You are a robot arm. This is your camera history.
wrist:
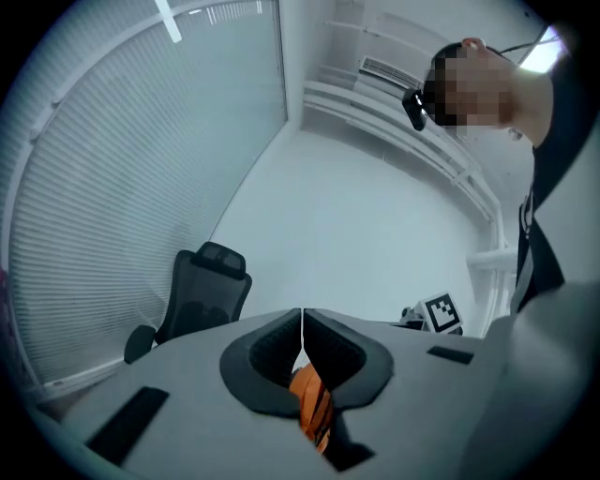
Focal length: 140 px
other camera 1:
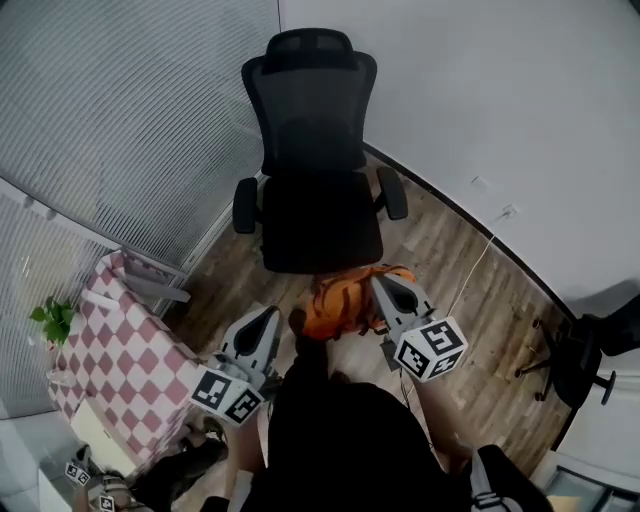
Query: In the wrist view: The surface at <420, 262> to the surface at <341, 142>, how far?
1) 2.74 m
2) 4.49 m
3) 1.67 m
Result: 3
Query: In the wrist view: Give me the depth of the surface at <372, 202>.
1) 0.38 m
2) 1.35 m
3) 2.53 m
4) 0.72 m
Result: 2
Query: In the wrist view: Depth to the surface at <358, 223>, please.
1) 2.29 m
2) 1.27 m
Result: 2
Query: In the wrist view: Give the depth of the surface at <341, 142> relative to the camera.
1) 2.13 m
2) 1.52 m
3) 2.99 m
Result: 2
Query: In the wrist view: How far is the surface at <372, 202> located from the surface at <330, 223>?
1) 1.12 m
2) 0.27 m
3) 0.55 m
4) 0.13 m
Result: 3
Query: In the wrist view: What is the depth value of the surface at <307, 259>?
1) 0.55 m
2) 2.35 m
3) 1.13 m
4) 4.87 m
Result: 3
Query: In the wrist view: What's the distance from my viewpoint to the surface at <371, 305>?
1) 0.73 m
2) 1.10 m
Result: 2
